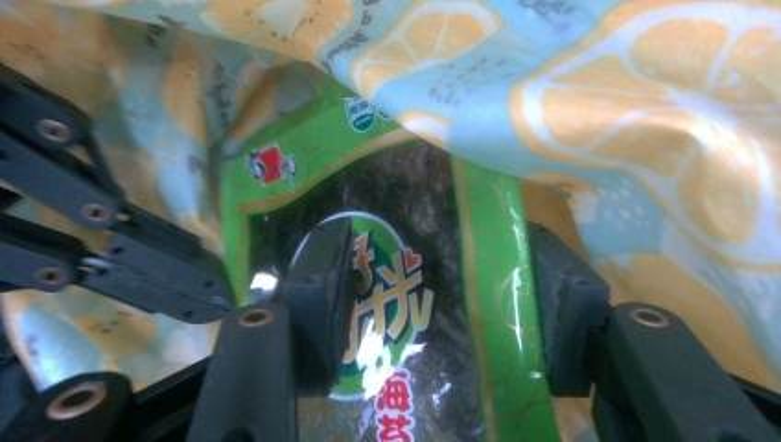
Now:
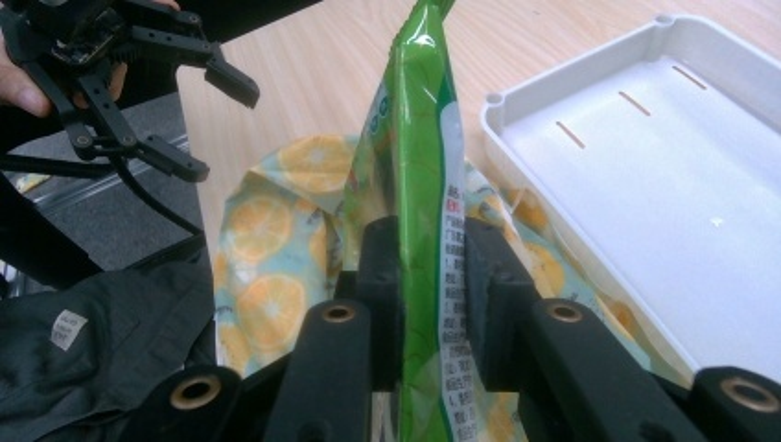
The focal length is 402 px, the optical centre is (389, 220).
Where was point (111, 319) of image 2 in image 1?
out of view
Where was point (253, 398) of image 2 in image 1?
on the gripper
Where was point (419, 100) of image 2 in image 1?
moved
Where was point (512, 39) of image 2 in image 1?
out of view
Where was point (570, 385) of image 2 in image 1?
on the gripper
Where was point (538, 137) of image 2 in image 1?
out of view
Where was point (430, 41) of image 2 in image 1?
moved
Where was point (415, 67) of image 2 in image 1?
moved
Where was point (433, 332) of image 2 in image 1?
moved
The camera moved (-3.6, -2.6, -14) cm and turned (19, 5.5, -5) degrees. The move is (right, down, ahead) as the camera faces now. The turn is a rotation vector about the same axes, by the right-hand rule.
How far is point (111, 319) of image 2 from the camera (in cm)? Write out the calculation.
In image 1: out of view, so can't triangulate
Depth by eye: about 36.5 cm
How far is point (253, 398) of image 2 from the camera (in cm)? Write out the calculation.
In image 1: it moves with the camera, so can't triangulate
Depth by eye: about 6.2 cm
